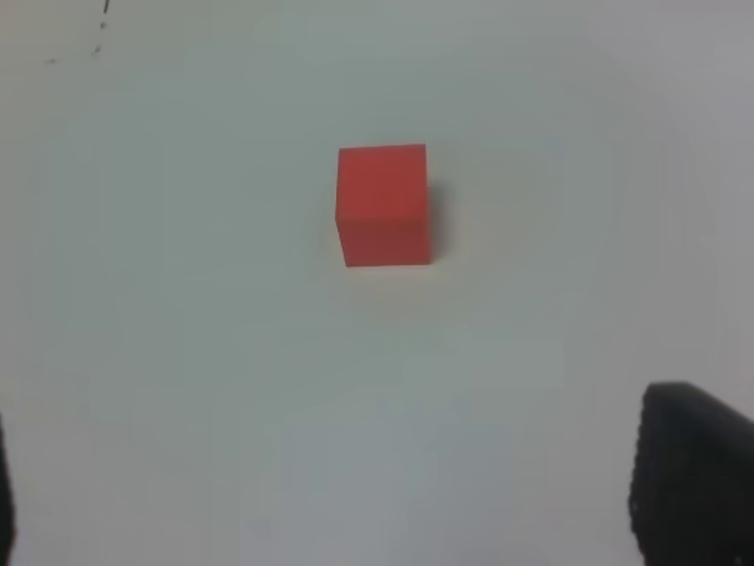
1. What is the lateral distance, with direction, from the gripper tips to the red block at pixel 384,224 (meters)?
0.050m right.
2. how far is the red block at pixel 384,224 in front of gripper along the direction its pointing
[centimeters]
Approx. 26.2cm.
